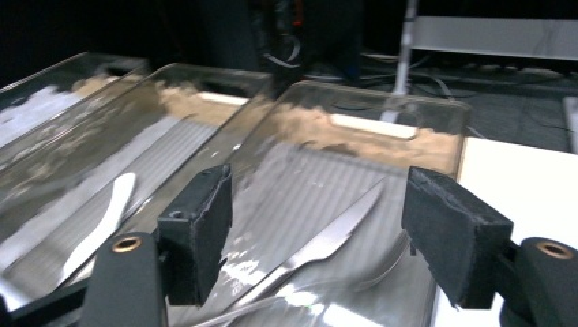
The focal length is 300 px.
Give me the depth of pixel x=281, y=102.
280 millimeters.
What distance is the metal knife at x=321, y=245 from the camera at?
241 millimeters.
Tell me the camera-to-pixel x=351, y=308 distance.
206 millimeters.
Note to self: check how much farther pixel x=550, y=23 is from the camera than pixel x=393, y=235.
978 millimeters.
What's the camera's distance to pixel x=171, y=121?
403 millimeters.
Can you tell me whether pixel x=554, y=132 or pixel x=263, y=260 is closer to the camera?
Pixel x=263, y=260.
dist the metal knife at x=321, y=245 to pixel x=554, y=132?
1444 millimeters.
